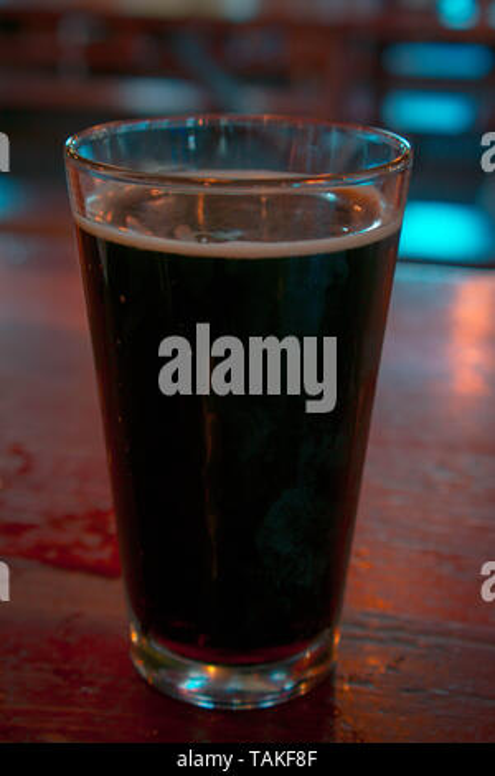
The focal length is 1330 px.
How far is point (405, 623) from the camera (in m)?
0.406
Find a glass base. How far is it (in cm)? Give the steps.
Pixel: (233, 676)
Opposite edges: (137, 671), (327, 674)
Apparent size = sqrt((327 - 137)^2 + (674 - 671)^2) = 190 px
True size: about 5.4 cm
Depth = focal length * true size / apparent size = 1330 * 5.4 / 190 = 37.8 cm
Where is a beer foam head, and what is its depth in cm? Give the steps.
Pixel: (238, 220)
Opposite edges: (76, 217), (396, 223)
Apparent size = sqrt((396 - 76)^2 + (223 - 217)^2) = 320 px
True size: about 8.2 cm
Depth = focal length * true size / apparent size = 1330 * 8.2 / 320 = 34.1 cm
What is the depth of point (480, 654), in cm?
39.3
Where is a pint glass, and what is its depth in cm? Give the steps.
Pixel: (235, 378)
Opposite edges: (235, 116), (235, 705)
Apparent size = 705 - 116 = 589 px
True size: about 15.6 cm
Depth = focal length * true size / apparent size = 1330 * 15.6 / 589 = 35.2 cm
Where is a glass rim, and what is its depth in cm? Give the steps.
Pixel: (240, 182)
Opposite edges: (65, 152), (411, 156)
Apparent size = sqrt((411 - 65)^2 + (156 - 152)^2) = 346 px
True size: about 8.6 cm
Depth = focal length * true size / apparent size = 1330 * 8.6 / 346 = 33.1 cm
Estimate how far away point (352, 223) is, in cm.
34.4
